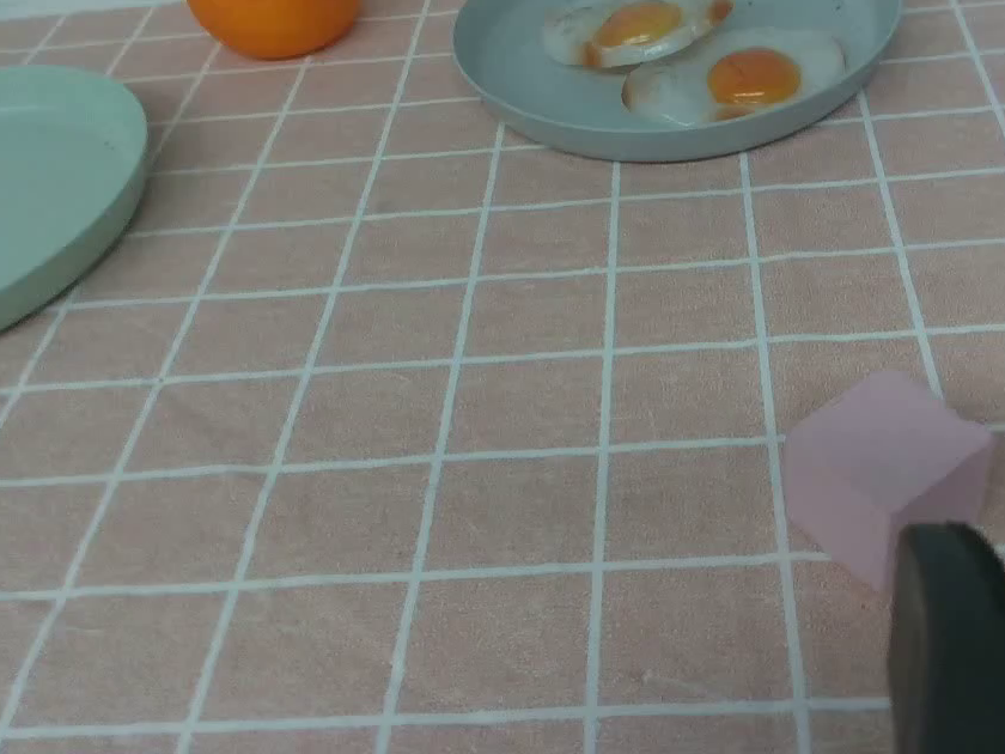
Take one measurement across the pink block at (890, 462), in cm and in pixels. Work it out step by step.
True span ~ 5.1 cm
Opposite edges: (821, 548), (941, 401)
Span in the image = sqrt((941 - 821)**2 + (548 - 401)**2) = 190 px
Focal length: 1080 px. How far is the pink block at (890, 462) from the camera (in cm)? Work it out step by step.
Distance = focal length * true span / span in the image = 1080 * 5.1 / 190 = 29.0 cm
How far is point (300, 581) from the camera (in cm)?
30.4
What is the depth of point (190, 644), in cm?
29.4
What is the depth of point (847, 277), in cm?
37.3
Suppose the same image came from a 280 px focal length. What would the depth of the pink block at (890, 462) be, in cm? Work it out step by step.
Distance = focal length * true span / span in the image = 280 * 5.1 / 190 = 7.5 cm
